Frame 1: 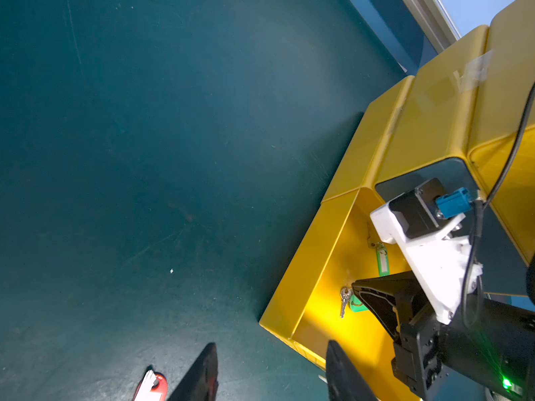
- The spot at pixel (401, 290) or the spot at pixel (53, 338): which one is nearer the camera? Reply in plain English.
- It looks like the spot at pixel (53, 338) is nearer.
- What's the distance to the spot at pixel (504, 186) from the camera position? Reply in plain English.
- It's about 15.4 centimeters away.
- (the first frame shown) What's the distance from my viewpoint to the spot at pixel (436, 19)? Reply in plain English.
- Estimated at 34.8 centimeters.
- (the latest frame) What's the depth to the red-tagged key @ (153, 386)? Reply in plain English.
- That's 16.3 centimeters.
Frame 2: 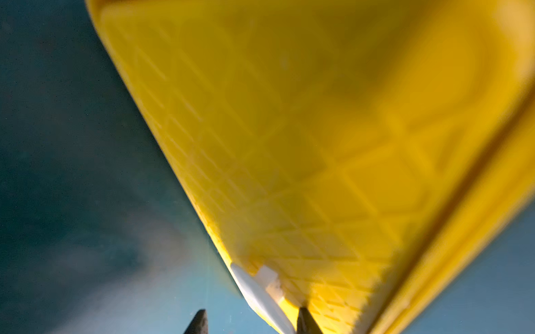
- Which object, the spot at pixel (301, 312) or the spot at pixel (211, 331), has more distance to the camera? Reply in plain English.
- The spot at pixel (211, 331), I'd say.
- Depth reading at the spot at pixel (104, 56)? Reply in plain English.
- It's about 5.7 centimeters away.
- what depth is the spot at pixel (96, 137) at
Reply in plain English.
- Approximately 5.9 centimeters.
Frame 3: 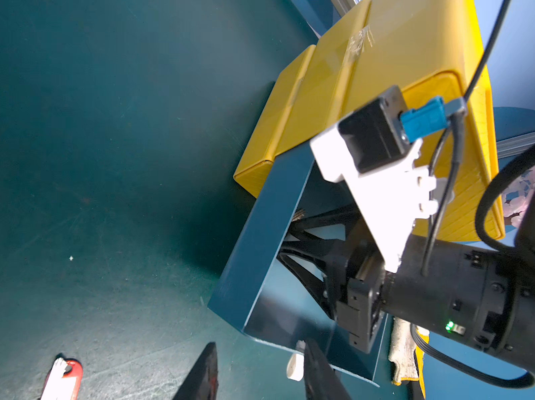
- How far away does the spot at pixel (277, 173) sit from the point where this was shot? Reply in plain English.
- It's roughly 20.1 centimeters from the lens.
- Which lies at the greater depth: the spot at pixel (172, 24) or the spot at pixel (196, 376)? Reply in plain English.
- the spot at pixel (172, 24)
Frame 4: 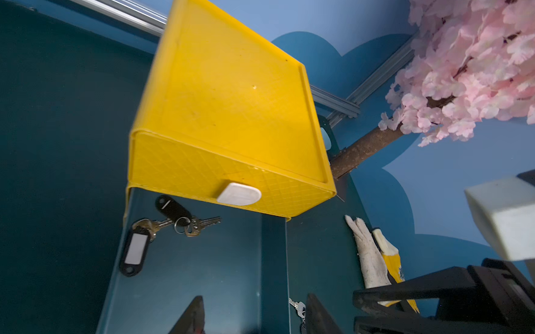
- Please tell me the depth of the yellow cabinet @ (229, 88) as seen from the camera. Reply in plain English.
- It's 18.9 centimeters away.
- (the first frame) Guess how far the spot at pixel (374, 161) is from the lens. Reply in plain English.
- Somewhere near 22.9 centimeters.
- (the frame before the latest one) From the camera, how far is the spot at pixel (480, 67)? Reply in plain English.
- Looks like 13.5 centimeters.
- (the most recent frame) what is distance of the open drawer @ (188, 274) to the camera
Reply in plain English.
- About 22.7 centimeters.
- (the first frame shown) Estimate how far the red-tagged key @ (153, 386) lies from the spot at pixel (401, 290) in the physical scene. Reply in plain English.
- Around 20.6 centimeters.
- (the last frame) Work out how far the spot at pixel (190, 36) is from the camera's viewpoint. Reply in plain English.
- Maybe 19.0 centimeters.
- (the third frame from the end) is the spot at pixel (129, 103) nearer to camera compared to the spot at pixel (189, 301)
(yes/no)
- yes
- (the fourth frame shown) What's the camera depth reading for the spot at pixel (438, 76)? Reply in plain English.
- Estimated at 38.4 centimeters.
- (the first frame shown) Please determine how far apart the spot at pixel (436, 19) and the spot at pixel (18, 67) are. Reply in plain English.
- 49.8 centimeters or so.
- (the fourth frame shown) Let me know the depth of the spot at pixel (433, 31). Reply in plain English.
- The camera is 45.9 centimeters from the spot at pixel (433, 31).
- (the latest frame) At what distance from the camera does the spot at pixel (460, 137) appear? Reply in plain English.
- The spot at pixel (460, 137) sits about 44.5 centimeters away.
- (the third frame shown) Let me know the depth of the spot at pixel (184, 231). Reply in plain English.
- Its depth is about 23.4 centimeters.
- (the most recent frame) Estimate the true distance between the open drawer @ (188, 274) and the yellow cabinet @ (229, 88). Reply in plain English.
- 19.6 centimeters
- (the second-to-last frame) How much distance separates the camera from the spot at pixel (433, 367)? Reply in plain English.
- I'd say 61.0 centimeters.
